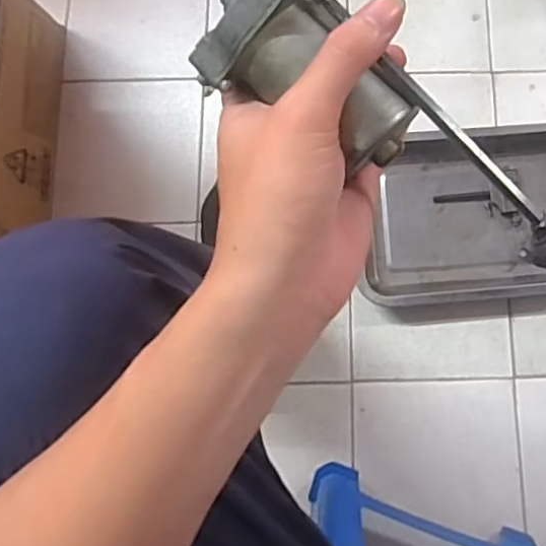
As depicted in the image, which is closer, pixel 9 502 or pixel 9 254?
pixel 9 502

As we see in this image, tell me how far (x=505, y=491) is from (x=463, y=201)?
346mm

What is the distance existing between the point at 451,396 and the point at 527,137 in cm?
33.8

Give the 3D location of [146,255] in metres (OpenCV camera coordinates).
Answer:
(-0.068, -0.013, 0.361)

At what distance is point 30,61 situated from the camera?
782mm

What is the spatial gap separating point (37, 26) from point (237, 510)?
68.1 cm

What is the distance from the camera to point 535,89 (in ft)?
2.45

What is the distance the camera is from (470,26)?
0.76 m

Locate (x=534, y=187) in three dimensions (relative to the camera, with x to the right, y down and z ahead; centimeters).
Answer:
(33.6, -10.8, 73.3)

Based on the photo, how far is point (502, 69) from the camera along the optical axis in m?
0.76

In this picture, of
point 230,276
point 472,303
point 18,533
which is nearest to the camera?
point 230,276

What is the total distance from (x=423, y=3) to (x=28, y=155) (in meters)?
0.55

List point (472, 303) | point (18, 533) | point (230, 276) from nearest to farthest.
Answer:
point (230, 276)
point (18, 533)
point (472, 303)

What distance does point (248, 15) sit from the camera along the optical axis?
237 mm

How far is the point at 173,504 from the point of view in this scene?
0.890 feet

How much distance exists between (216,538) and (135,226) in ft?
0.60

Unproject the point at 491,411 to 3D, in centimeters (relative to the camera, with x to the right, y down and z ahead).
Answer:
(26.7, 16.4, 74.7)

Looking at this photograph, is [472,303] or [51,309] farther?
[472,303]

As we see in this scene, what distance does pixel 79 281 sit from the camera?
1.068 ft

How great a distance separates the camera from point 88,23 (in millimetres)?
853

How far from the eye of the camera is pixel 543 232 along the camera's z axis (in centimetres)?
24.4

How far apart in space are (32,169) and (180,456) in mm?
631

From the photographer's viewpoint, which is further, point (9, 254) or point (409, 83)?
point (9, 254)
